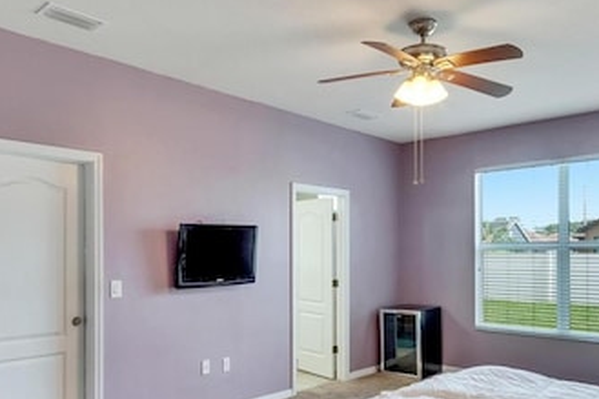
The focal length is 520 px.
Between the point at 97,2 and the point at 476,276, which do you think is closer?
the point at 97,2

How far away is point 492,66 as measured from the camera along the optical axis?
12.7 ft

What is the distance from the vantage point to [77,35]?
11.7 feet

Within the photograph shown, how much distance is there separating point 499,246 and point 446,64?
3.23 m

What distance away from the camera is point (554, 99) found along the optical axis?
15.1 ft

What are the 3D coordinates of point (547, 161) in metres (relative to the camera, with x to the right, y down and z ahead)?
(2.54, -0.38, 5.27)

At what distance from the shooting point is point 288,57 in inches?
150

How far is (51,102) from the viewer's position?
3680 millimetres

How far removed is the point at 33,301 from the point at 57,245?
413 millimetres

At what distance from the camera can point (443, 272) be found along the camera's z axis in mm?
5992

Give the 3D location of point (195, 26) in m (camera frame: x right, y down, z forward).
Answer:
(-0.62, -1.03, 3.34)

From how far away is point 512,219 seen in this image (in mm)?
5557

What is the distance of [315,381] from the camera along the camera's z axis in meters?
5.62

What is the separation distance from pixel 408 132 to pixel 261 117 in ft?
6.24

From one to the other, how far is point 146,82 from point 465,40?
2.36 metres

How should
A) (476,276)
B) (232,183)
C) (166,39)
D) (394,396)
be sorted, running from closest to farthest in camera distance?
(394,396)
(166,39)
(232,183)
(476,276)

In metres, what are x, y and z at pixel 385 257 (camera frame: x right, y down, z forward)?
(1.05, 0.72, 6.26)

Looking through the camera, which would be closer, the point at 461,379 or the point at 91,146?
the point at 461,379

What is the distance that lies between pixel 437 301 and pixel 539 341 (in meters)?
1.24

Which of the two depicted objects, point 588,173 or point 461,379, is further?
point 588,173

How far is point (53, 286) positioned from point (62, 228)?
0.41 meters

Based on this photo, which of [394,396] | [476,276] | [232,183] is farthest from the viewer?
[476,276]

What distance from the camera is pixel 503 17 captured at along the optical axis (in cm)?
306
